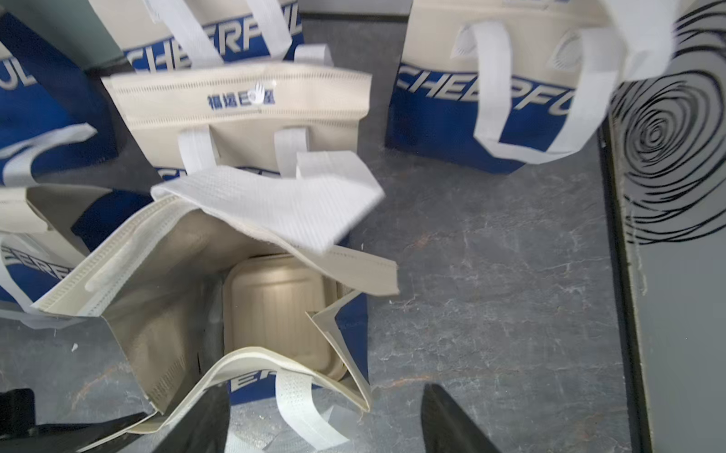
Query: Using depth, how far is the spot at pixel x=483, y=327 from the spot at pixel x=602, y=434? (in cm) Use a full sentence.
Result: The 3D distance between the spot at pixel x=483, y=327 and the spot at pixel x=602, y=434 comes to 17.0 centimeters.
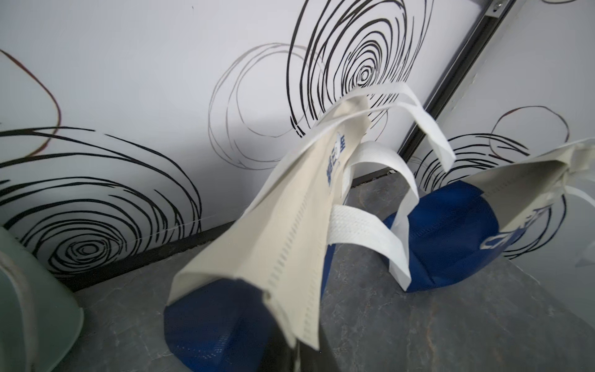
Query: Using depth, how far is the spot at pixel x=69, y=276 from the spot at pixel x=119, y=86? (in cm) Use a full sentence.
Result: The 3D distance between the spot at pixel x=69, y=276 and the spot at pixel x=119, y=86 comes to 25.9 centimeters.
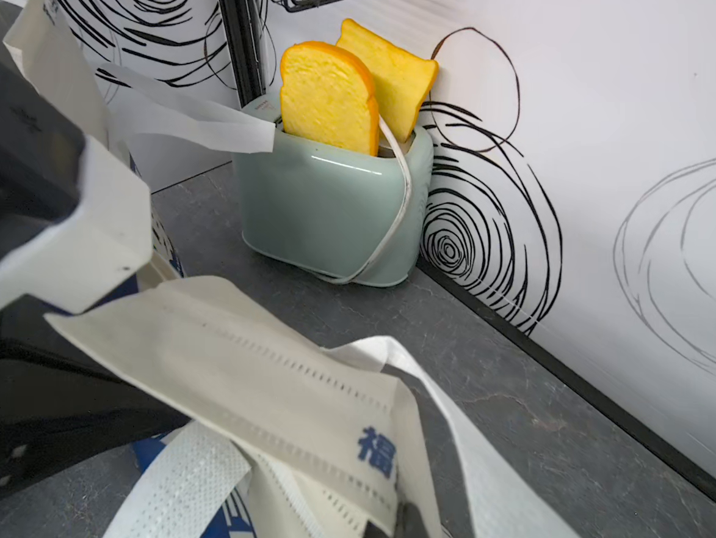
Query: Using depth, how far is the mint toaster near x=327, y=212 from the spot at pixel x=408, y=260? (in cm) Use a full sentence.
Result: The 3D distance between the mint toaster near x=327, y=212 and the spot at pixel x=408, y=260 comes to 11.5 centimeters.
